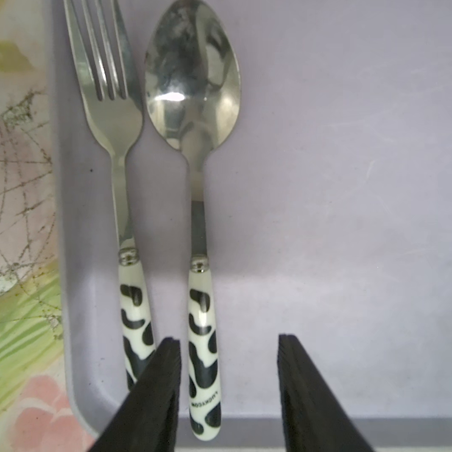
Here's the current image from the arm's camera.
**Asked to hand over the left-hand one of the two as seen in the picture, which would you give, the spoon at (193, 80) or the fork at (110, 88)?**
the fork

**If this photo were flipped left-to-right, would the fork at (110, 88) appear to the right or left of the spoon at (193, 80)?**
right

